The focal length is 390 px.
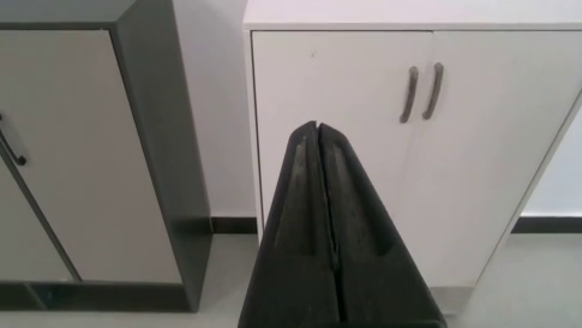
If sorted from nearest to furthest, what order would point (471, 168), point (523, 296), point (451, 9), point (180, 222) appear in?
point (451, 9)
point (471, 168)
point (180, 222)
point (523, 296)

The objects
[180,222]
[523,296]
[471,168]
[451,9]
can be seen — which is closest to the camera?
[451,9]

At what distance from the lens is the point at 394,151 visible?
0.600m

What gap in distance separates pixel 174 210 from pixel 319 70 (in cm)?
39.8

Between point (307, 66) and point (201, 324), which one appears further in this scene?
point (201, 324)

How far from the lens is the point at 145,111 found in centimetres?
58.4

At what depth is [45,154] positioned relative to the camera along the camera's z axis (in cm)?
61.2

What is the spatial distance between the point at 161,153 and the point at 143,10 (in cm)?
22.3

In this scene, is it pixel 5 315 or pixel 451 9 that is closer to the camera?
pixel 451 9

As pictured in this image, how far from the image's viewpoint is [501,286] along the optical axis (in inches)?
38.93

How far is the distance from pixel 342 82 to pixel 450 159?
0.705 feet

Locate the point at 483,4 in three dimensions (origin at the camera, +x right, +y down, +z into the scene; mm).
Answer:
(249, -208, 522)

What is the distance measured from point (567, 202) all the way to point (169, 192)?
101.1cm

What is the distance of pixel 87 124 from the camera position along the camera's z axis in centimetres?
57.1

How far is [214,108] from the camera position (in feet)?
2.786

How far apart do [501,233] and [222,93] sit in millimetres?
587

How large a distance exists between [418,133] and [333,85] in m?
0.148

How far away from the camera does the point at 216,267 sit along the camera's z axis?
1023mm

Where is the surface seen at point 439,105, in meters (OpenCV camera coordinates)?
(0.200, -0.080, 0.546)

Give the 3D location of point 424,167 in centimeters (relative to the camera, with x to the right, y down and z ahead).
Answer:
(20.2, 0.5, 62.0)

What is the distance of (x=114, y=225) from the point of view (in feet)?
2.361

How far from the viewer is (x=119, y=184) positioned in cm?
64.9

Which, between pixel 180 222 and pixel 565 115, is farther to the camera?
pixel 180 222
